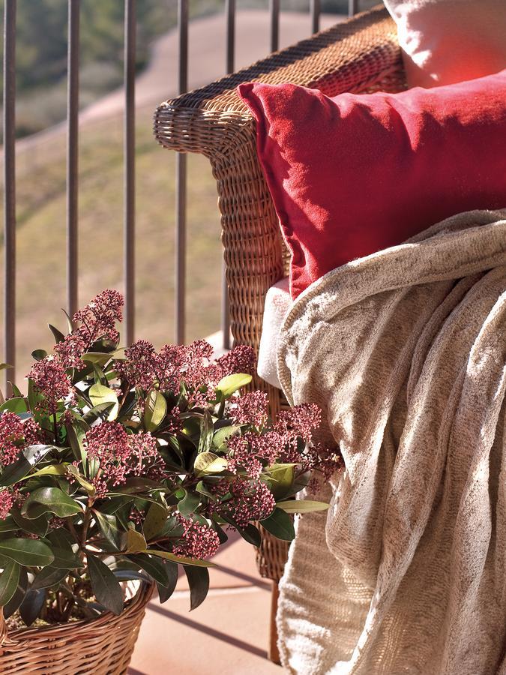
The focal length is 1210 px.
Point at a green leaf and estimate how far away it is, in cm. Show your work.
Position in the image: (179, 558)
Opposite edges: (143, 551), (215, 566)
Size in pixels = sqrt((215 - 143)**2 + (566 - 551)**2) = 74 px
Actual size ~ 6.4 cm
Distance from the camera = focal length * actual size / size in pixels = 1210 * 6.4 / 74 = 104.6 cm
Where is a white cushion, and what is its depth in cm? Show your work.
Position in the image: (273, 329)
Opposite edges: (265, 380), (282, 280)
Size in pixels = sqrt((282 - 265)**2 + (380 - 280)**2) = 101 px
Actual size ~ 10.8 cm
Distance from the camera = focal length * actual size / size in pixels = 1210 * 10.8 / 101 = 129.4 cm
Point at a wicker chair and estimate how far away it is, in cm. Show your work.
Position in the image: (244, 178)
Opposite edges: (271, 655), (298, 43)
Size in pixels = sqrt((298 - 271)**2 + (655 - 43)**2) = 613 px
Actual size ~ 68.4 cm
Distance from the camera = focal length * actual size / size in pixels = 1210 * 68.4 / 613 = 135.0 cm
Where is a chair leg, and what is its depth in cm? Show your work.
Position in the image: (273, 626)
Opposite edges: (273, 662), (274, 581)
Size in pixels = sqrt((274 - 273)**2 + (662 - 581)**2) = 81 px
Actual size ~ 9.3 cm
Distance from the camera = focal length * actual size / size in pixels = 1210 * 9.3 / 81 = 138.9 cm
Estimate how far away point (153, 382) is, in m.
1.109
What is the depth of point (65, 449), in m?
1.081
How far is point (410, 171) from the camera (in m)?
1.260
